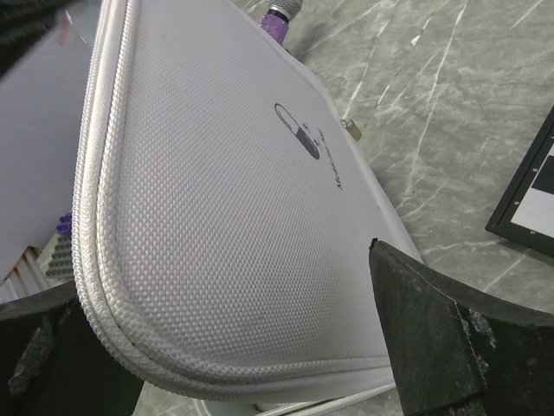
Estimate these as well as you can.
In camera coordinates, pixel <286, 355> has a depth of 4 in.
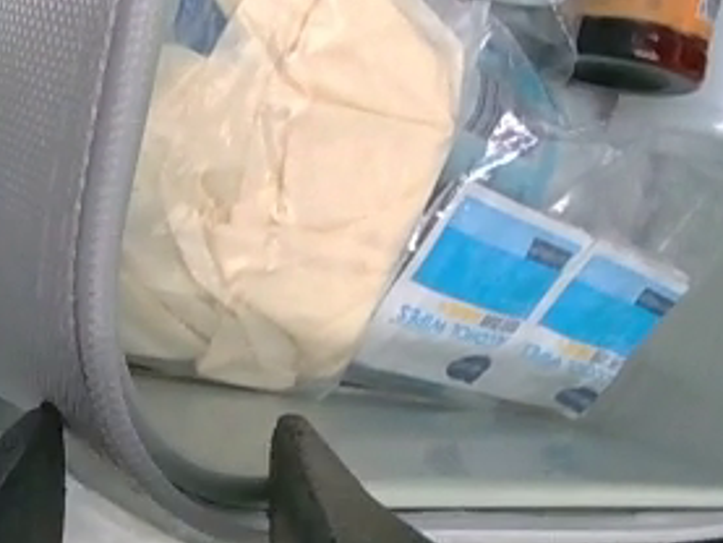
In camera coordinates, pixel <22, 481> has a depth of 4 in.
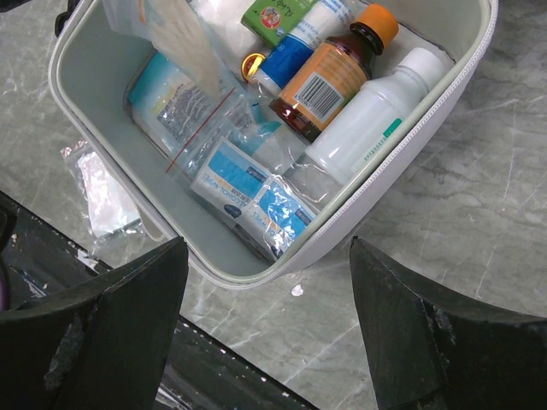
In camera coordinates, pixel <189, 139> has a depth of 11 in.
